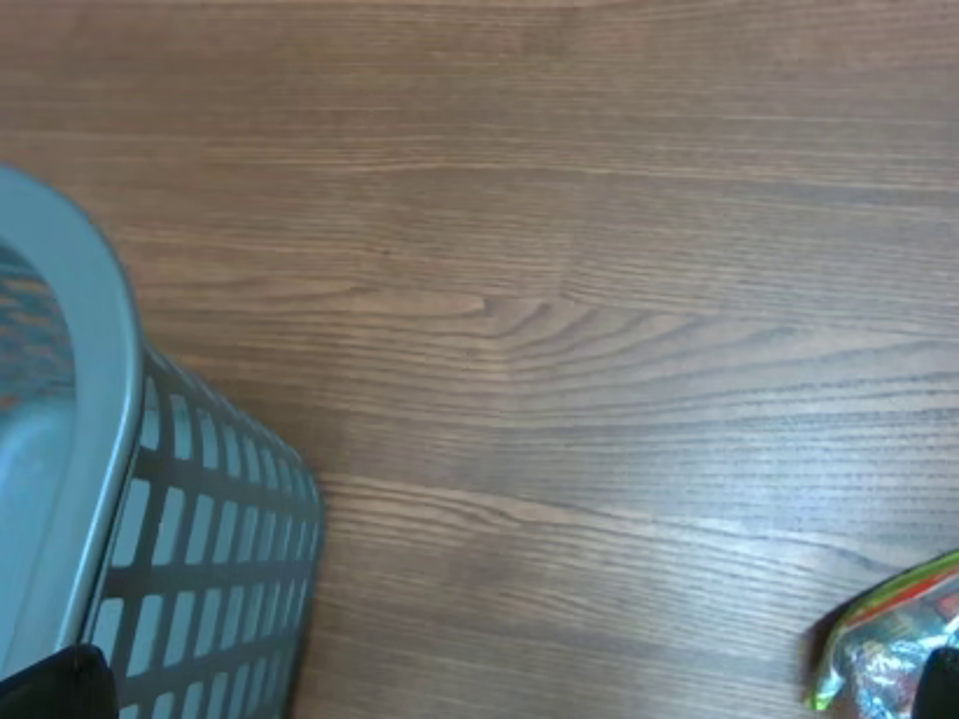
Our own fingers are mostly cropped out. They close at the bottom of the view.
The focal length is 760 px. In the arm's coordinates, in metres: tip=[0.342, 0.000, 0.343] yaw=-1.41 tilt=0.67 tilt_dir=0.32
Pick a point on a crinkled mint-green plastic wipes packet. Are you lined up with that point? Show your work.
Crinkled mint-green plastic wipes packet: pixel (943, 605)
Going straight down, the gripper lands at: (575, 607)
Offset right in the image ≈ 0.188 m
Offset up in the image ≈ 0.004 m
Image right, in the arm's axes = (cos(yaw), sin(yaw)) = (cos(-1.41), sin(-1.41)) = (0.160, -0.987)
Image up, in the arm's axes = (-sin(yaw), cos(yaw)) = (0.987, 0.160)
Move = offset right · image right + offset up · image up = 0.188 · (0.160, -0.987) + 0.004 · (0.987, 0.160) = (0.034, -0.185) m
Goal = tip + move = (0.342, 0.000) + (0.034, -0.185) = (0.376, -0.185) m
Distance to move = √(0.034² + (-0.185)²) = 0.188 m
Lined up (within 0.02 m)? 0.188 ≥ 0.02, so no
